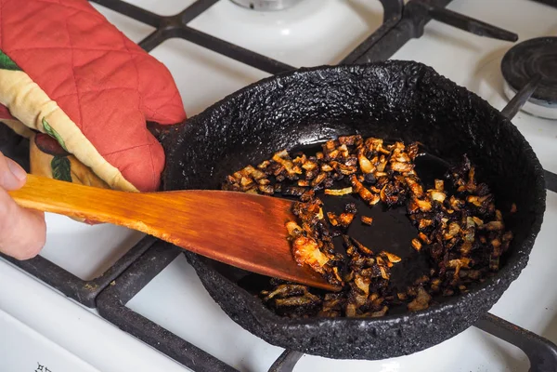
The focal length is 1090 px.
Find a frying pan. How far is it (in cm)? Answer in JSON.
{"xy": [377, 116], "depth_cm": 69.1}
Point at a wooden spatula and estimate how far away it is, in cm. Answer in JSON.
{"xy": [187, 222], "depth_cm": 58.4}
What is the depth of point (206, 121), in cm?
64.5
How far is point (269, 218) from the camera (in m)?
0.62
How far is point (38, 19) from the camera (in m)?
0.64
